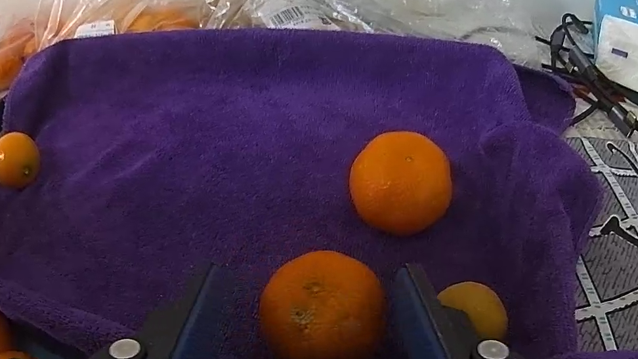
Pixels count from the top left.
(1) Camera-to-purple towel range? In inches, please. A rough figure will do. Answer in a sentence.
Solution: The purple towel has a depth from the camera of 8 inches.
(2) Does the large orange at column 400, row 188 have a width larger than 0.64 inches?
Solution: yes
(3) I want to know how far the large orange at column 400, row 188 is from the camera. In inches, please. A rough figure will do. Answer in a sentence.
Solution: The large orange at column 400, row 188 sits 6 inches from the camera.
